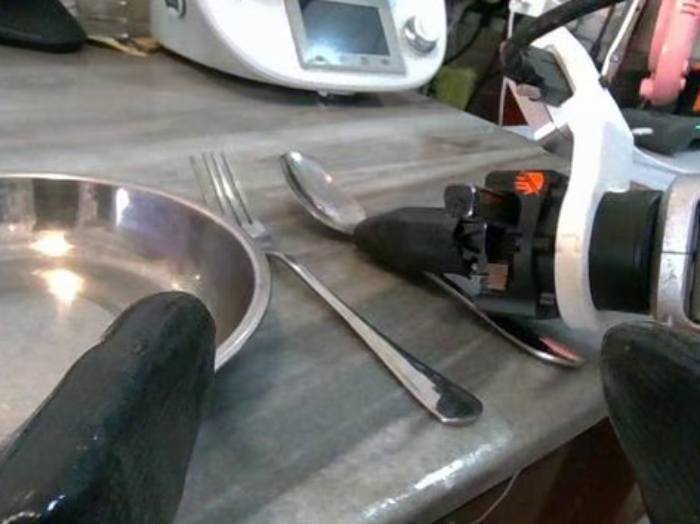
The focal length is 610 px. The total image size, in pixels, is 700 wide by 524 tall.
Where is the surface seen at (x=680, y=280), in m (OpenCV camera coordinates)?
(0.100, 0.006, 0.177)

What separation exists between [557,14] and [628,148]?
56 mm

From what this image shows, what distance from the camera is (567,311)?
21.2cm

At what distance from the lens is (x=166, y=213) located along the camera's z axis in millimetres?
235

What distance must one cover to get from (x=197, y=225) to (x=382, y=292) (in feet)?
0.27

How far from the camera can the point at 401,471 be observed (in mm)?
172

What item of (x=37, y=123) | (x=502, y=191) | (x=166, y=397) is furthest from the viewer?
(x=37, y=123)

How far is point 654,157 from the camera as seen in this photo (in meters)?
0.61

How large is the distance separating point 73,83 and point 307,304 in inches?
13.25

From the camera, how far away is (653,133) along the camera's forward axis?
62.1 cm

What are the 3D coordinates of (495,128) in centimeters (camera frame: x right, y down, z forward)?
(14.1, -12.9, 58.3)

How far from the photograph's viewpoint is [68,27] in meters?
0.55

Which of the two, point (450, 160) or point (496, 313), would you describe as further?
point (450, 160)

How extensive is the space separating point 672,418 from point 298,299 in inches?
6.98

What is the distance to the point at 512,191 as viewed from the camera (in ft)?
0.74

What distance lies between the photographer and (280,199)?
332 mm

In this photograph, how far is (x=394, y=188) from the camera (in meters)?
0.38

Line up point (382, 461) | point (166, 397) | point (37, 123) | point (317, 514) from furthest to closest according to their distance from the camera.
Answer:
point (37, 123) → point (382, 461) → point (317, 514) → point (166, 397)

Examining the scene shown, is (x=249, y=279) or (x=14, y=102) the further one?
(x=14, y=102)

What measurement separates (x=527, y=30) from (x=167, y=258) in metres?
0.15

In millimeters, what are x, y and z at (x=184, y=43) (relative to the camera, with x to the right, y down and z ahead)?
(-148, -195, 551)

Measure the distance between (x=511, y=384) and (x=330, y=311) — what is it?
0.07 m

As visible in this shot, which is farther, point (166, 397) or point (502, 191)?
point (502, 191)
